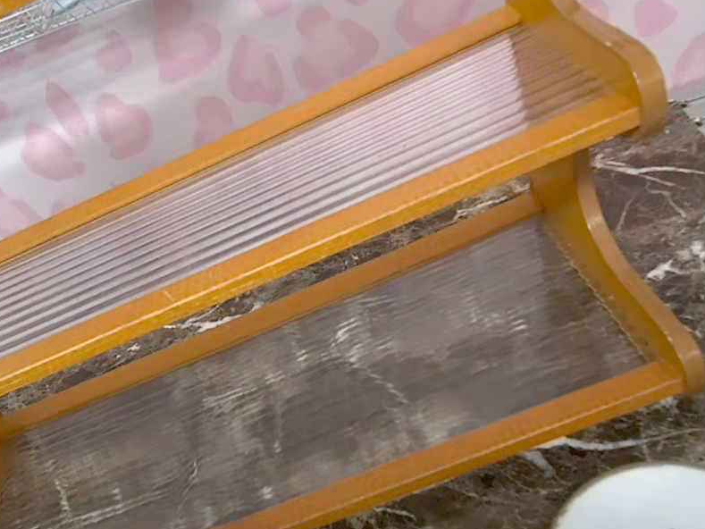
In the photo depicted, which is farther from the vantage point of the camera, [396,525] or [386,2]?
[386,2]

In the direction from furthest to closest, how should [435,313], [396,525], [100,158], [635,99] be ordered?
1. [100,158]
2. [435,313]
3. [396,525]
4. [635,99]

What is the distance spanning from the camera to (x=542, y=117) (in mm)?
304

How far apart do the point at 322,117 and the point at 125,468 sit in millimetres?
277

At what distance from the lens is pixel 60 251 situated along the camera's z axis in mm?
374

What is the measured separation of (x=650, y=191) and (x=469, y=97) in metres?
0.21

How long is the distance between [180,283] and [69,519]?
0.773 ft

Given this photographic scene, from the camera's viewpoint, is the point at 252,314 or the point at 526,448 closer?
the point at 526,448

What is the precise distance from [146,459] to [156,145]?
1.003ft

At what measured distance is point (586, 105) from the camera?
29.2cm

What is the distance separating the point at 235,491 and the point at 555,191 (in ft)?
0.94

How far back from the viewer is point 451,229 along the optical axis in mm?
486

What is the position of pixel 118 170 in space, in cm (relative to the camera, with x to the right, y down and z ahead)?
(-24.6, -9.1, 61.7)

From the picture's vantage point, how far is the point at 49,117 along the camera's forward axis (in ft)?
1.90

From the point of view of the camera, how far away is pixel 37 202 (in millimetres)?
633

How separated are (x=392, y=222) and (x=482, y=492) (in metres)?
0.16

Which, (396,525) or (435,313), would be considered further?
(435,313)

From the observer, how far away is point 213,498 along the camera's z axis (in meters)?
0.39

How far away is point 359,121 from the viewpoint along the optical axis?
1.192 ft

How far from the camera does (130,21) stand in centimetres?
53.3

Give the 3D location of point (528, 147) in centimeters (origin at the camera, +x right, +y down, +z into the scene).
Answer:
(7.9, -4.9, 28.5)

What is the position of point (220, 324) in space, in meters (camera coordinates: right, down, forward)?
(-0.111, 0.047, 0.488)

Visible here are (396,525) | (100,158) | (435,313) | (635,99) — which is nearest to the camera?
(635,99)
